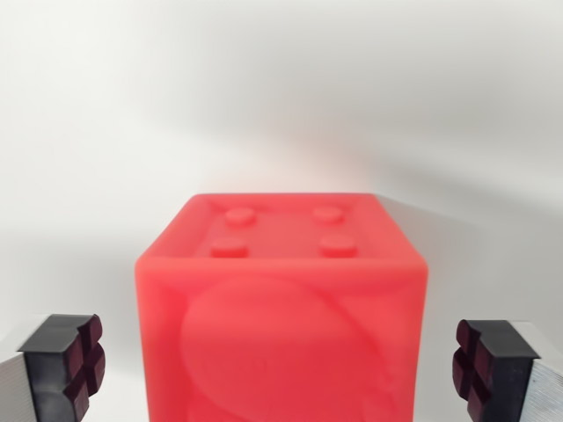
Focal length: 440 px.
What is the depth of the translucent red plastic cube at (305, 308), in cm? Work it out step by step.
Actual size ≈ 5.3 cm
Edges: (139, 308), (422, 308)
Apparent size = 422 - 139 = 283 px
Depth = focal length · actual size / apparent size = 440 · 5.3 / 283 = 8.2 cm
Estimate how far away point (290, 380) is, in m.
0.087
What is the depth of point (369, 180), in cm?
13.0
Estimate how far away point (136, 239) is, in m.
0.136
